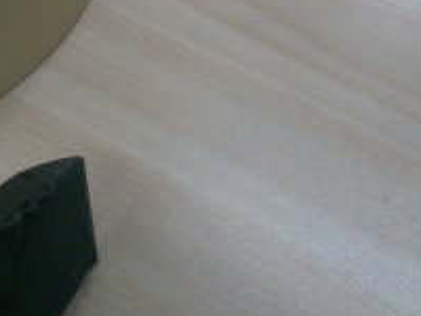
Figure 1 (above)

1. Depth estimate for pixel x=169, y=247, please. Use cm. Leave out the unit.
10.6
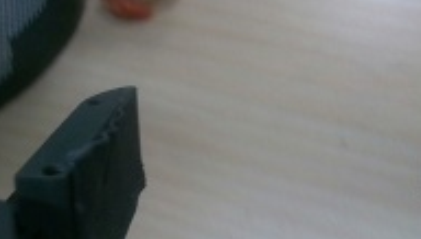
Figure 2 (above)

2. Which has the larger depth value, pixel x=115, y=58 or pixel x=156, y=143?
pixel x=115, y=58
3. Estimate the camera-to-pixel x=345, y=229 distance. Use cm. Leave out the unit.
19.4
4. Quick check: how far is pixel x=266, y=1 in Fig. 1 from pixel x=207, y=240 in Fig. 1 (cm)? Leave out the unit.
7.2
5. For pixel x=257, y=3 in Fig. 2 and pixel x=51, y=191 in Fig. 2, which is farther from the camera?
pixel x=257, y=3 in Fig. 2
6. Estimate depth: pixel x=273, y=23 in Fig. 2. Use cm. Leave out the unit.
26.0
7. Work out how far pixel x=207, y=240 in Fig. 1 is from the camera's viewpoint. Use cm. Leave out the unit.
10.6
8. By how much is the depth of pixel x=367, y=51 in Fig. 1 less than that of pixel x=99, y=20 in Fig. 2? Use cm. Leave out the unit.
16.6
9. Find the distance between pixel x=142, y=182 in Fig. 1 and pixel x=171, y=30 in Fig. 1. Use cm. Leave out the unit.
4.6
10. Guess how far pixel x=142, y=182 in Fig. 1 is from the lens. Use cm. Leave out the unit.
11.4
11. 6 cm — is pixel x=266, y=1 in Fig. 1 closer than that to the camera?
no
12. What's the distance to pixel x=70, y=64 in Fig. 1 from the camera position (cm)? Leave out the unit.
13.1
